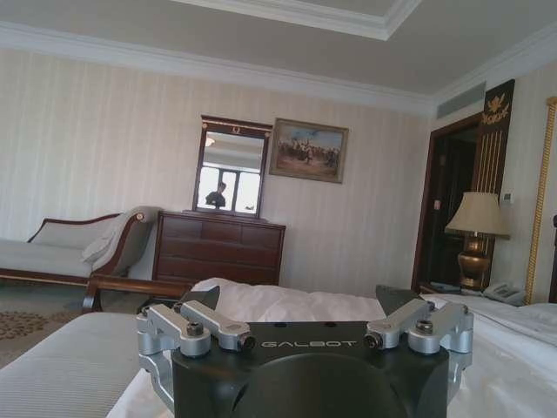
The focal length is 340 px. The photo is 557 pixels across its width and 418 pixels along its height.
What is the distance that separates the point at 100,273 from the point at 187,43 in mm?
2229

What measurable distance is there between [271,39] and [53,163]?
8.039 ft

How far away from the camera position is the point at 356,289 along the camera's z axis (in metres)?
3.79

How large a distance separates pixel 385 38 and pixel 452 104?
1.21 m

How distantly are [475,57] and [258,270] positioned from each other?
2.64 m

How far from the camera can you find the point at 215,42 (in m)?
3.16

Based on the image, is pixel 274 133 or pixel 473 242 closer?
pixel 473 242

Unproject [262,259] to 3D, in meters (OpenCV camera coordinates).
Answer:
(-0.164, 0.419, 3.174)

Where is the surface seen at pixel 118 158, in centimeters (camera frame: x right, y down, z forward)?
(-164.1, -55.6, 347.9)

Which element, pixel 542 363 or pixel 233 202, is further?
pixel 233 202

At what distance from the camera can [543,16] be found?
89.92 inches

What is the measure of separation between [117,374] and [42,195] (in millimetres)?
3091

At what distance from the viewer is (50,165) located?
11.147 ft

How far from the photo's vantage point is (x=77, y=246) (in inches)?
129.63

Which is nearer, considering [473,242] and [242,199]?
[473,242]

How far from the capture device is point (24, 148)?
3364 mm

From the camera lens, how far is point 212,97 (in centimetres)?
358.6

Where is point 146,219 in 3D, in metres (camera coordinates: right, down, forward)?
(-1.105, 0.045, 2.838)

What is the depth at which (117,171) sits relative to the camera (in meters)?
3.48

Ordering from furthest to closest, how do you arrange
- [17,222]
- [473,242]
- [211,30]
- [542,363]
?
[17,222], [211,30], [473,242], [542,363]

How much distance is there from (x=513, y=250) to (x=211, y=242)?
2.41m

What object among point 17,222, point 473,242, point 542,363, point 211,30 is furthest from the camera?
point 17,222

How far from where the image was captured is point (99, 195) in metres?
3.46
